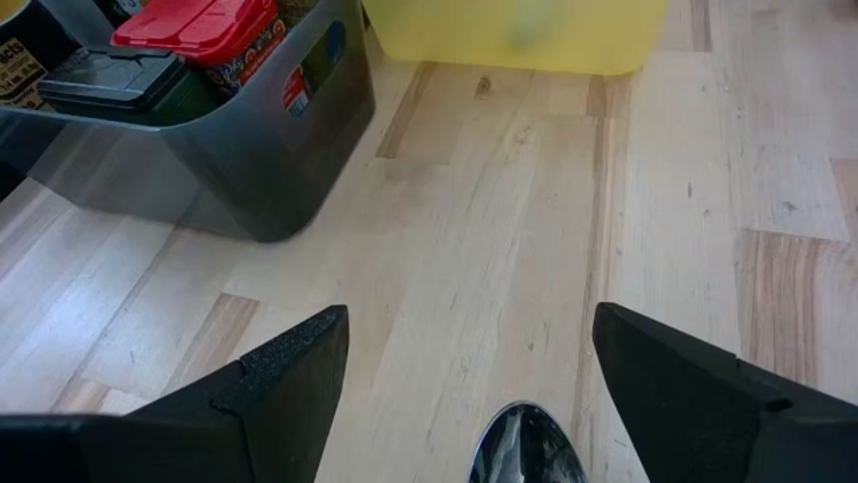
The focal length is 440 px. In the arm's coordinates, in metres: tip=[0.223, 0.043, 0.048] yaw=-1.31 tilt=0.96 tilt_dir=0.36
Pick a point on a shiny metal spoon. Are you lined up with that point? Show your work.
Shiny metal spoon: at (526, 454)
Where the gripper would land, going straight down: (485, 394)
Gap right in the picture ≈ 0.011 m
Gap up in the picture ≈ -0.025 m
Picture right, in the arm's axes = (cos(yaw), sin(yaw)) = (cos(-1.31), sin(-1.31)) = (0.258, -0.966)
Picture up, in the arm's axes = (-sin(yaw), cos(yaw)) = (0.966, 0.258)
Move = gap right × picture right + gap up × picture up = 0.011 × (0.258, -0.966) + (-0.025) × (0.966, 0.258) = (-0.021, -0.017) m
Goal = tip + move = (0.223, 0.043) + (-0.021, -0.017) = (0.202, 0.026) m
Length of the move = √((-0.021)² + (-0.017)²) = 0.027 m
Lined up (within 0.02 m)? 0.027 ≥ 0.02, so no
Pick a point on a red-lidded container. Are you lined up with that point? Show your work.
Red-lidded container: at (224, 34)
Where the gripper would land, going straight down: (485, 394)
Gap right in the picture ≈ -0.090 m
Gap up in the picture ≈ 0.120 m
Picture right, in the arm's axes = (cos(yaw), sin(yaw)) = (cos(-1.31), sin(-1.31)) = (0.258, -0.966)
Picture up, in the arm's axes = (-sin(yaw), cos(yaw)) = (0.966, 0.258)
Move = gap right × picture right + gap up × picture up = -0.090 × (0.258, -0.966) + 0.120 × (0.966, 0.258) = (0.093, 0.118) m
Goal = tip + move = (0.223, 0.043) + (0.093, 0.118) = (0.316, 0.161) m
Length of the move = √(0.093² + 0.118²) = 0.150 m
Lined up (within 0.02 m)? 0.150 ≥ 0.02, so no
